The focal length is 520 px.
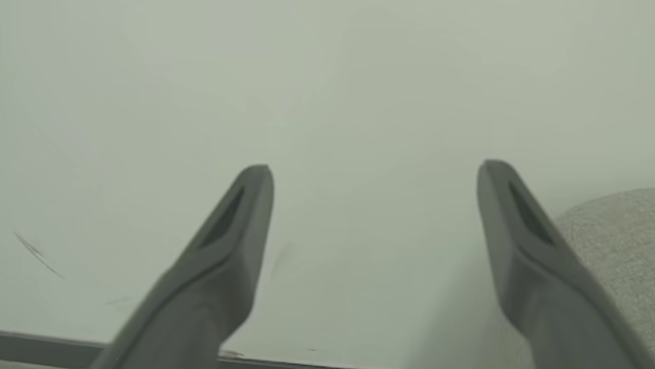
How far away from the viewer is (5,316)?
1.980ft

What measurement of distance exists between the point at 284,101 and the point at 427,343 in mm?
281

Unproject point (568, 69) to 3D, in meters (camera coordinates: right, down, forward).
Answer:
(0.157, -0.074, 0.327)

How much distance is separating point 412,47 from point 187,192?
23.0cm

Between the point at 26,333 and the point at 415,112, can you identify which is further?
the point at 26,333

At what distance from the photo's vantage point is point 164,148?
0.428 m

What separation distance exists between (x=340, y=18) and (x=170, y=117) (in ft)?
0.528

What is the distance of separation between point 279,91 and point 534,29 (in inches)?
7.00

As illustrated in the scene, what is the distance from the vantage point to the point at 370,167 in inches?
15.80

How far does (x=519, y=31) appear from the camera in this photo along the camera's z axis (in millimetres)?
320

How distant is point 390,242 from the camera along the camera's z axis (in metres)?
0.442

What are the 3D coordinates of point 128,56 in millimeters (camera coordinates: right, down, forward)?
(-147, -95, 385)

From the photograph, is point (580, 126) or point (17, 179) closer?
point (580, 126)

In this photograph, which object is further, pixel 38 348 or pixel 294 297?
pixel 38 348

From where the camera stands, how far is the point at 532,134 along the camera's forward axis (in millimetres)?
358

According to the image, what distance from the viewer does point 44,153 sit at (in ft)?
1.498

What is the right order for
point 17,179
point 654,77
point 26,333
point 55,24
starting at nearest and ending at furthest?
point 654,77, point 55,24, point 17,179, point 26,333

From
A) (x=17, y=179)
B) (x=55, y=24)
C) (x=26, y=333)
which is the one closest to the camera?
(x=55, y=24)

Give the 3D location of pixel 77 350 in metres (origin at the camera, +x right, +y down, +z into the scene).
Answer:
(-0.286, 0.191, 0.612)

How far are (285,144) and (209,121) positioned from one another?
6.1cm

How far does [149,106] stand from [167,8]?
0.083 meters

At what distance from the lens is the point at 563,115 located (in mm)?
346

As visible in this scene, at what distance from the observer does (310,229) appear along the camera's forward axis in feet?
1.476
